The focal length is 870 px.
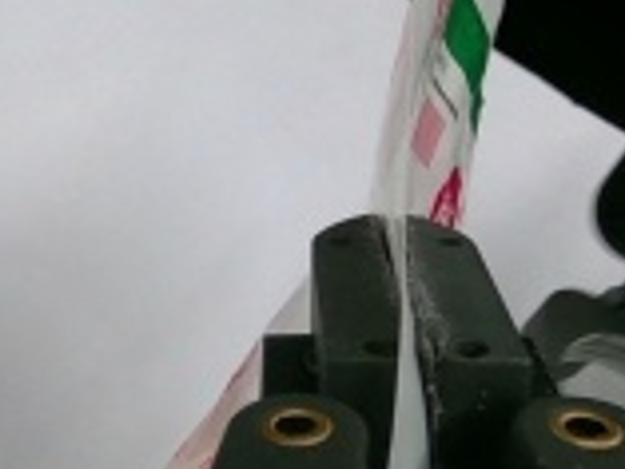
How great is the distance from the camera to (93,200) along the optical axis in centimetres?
32.3

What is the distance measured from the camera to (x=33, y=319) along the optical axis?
280 mm

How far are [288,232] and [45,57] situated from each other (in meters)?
0.128

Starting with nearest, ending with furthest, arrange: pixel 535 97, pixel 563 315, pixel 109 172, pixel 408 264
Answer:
pixel 408 264 < pixel 563 315 < pixel 109 172 < pixel 535 97

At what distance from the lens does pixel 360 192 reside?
0.384m

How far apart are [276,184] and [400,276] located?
10.72 inches

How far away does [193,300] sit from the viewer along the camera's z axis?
310 mm

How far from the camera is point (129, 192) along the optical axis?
332 millimetres

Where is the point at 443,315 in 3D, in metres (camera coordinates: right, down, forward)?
(0.014, 0.008, 0.090)

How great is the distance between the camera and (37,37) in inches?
14.66

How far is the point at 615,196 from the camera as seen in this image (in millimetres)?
256

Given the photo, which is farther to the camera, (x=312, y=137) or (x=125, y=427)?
(x=312, y=137)

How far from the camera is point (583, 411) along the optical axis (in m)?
0.074

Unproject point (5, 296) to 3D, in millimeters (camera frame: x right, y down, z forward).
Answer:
(-100, 20, 282)

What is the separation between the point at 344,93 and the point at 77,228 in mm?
169

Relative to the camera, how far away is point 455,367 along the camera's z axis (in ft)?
0.266

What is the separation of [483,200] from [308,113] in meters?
0.093

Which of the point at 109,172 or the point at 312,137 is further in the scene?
the point at 312,137

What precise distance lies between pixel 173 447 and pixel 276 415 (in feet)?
0.673

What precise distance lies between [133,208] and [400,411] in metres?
0.259

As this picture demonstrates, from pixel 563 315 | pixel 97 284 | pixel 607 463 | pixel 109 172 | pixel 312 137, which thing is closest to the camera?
pixel 607 463

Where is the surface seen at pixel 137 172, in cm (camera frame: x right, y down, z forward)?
(-6.9, -2.4, 34.1)

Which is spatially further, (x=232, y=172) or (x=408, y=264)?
(x=232, y=172)
